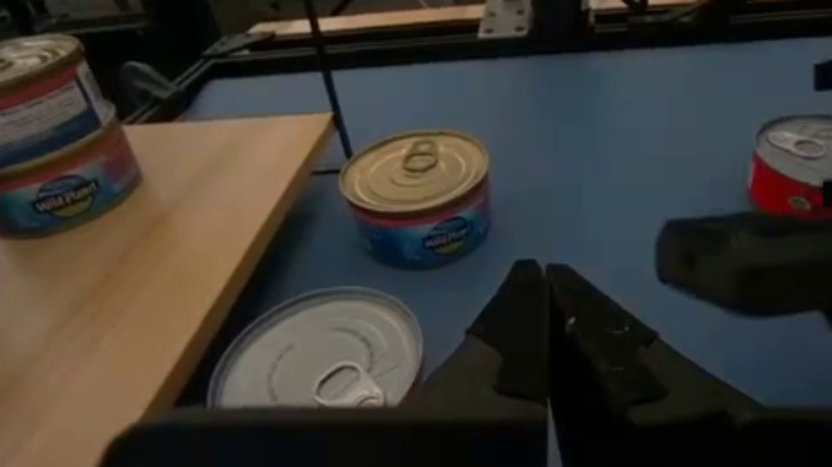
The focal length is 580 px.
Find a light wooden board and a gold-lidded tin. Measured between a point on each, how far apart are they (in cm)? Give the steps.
Light wooden board: at (98, 301), depth ≈ 25.8 cm
Gold-lidded tin: at (416, 179), depth ≈ 32.3 cm
Gap in the image plane ≈ 14.7 cm
Depth gap = 32.3 - 25.8 = 6.5 cm
Distance = √(gap in the image plane² + depth gap²) = √(14.7² + 6.5²) = 16.1 cm
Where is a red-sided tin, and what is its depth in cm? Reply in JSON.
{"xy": [799, 153], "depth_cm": 32.4}
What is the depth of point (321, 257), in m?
0.336
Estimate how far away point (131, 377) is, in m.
0.219
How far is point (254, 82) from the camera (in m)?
0.568
